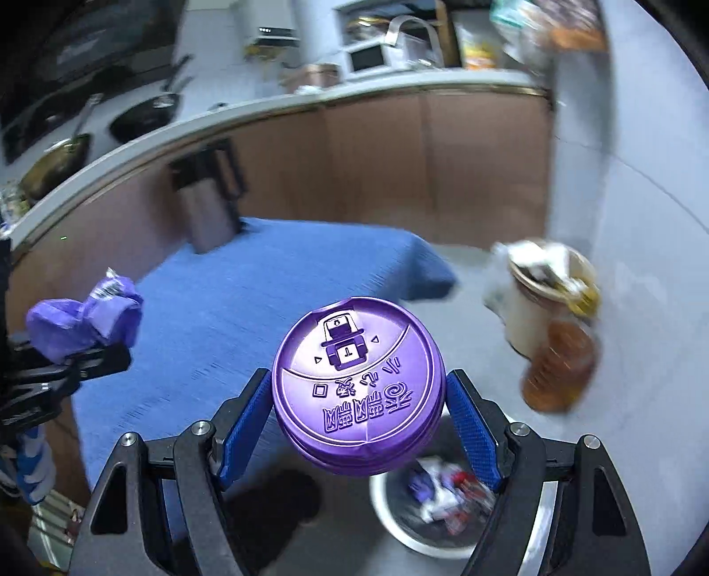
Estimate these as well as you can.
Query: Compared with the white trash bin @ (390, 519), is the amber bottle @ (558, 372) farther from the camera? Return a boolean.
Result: True
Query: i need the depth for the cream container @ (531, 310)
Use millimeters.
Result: 598
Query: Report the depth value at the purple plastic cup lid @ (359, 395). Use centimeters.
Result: 10.2
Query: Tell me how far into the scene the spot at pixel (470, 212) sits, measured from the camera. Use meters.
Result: 0.947
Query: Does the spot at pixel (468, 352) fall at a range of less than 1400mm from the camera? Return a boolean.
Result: True
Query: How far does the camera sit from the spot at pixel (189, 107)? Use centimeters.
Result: 88.6
